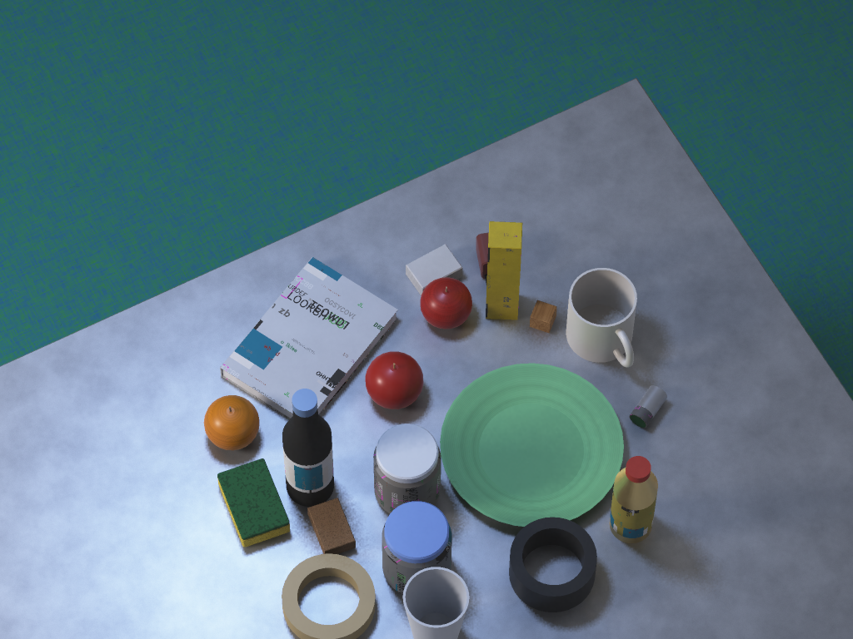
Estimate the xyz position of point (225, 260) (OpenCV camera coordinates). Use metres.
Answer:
(-0.315, -0.092, 5.105)

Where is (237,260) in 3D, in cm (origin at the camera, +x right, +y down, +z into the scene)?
(-24.4, -7.7, 421.9)

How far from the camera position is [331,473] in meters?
4.01

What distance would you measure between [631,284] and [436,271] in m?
0.26

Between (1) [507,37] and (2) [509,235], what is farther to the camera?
(1) [507,37]

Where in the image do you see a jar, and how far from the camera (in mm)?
(406,467), 3952 mm

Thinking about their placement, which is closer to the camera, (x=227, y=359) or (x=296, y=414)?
(x=296, y=414)

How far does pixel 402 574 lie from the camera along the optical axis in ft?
12.91

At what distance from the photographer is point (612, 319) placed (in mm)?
4173

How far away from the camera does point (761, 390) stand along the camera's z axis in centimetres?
412.8

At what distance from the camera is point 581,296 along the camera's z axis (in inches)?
163.37

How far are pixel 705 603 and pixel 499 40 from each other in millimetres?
1562

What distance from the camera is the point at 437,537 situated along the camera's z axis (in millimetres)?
3908

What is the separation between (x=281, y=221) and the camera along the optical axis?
5.14m

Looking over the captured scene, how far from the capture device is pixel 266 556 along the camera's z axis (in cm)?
401.5

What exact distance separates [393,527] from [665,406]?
0.42 metres

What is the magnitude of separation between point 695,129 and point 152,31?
900 mm

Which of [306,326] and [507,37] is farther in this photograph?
[507,37]
